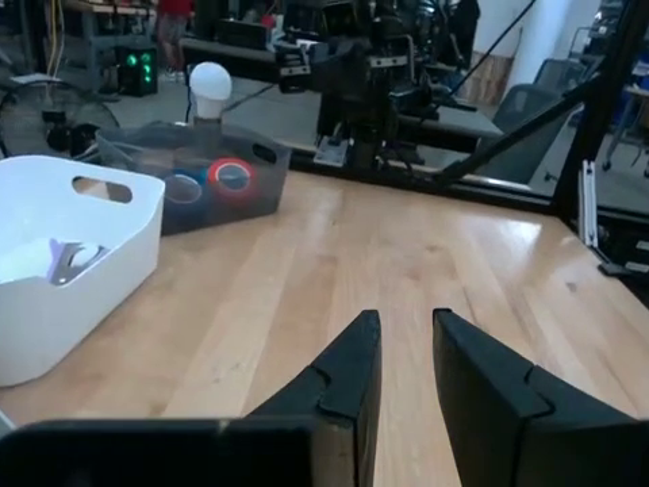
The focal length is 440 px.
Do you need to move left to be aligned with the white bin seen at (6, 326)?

Yep.

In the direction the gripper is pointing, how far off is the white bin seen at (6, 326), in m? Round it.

0.12 meters.

